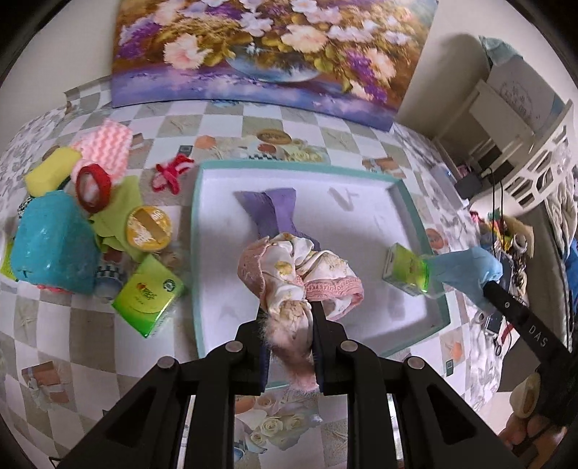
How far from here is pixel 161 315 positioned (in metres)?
0.16

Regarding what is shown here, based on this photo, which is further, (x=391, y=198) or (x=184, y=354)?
(x=391, y=198)

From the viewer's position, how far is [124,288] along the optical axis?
0.513 ft

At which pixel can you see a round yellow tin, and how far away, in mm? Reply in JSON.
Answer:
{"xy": [148, 229], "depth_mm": 186}

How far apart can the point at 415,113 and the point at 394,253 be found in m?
0.48

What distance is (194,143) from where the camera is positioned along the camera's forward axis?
0.880 feet

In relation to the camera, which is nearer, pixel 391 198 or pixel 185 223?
pixel 185 223

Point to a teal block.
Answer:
(54, 245)

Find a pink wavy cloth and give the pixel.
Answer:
[107,143]

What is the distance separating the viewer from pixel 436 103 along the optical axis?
41.7cm

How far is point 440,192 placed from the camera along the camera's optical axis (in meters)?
0.39

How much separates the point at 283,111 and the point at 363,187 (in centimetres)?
20.1

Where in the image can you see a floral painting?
[267, 54]

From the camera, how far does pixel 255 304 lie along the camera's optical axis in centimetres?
20.4

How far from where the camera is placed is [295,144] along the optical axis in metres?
0.31

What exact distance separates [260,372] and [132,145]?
1.123ft

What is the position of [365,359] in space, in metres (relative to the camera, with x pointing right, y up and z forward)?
(0.027, -0.039, 0.067)

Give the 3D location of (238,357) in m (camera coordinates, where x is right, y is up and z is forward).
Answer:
(-0.018, -0.040, 0.071)

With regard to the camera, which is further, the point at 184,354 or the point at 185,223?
the point at 185,223

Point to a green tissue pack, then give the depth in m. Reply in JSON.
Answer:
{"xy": [148, 294], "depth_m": 0.162}

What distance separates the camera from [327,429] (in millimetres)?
169

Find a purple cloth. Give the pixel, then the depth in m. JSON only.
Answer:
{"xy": [275, 213], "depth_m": 0.204}

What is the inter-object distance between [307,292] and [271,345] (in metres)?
0.04
